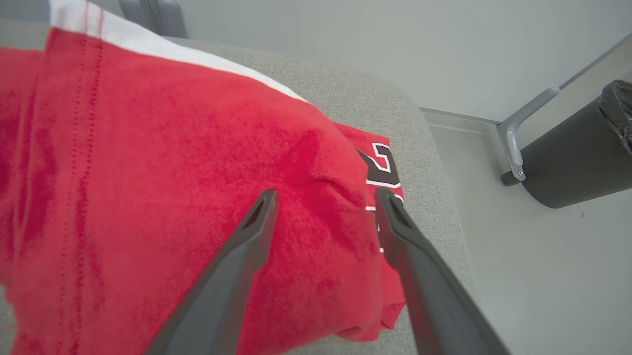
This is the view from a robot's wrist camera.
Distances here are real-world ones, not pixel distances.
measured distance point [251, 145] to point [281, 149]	0.013 metres
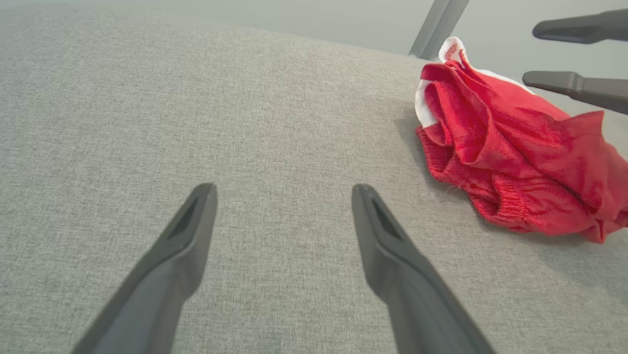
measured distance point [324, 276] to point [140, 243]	0.107 metres
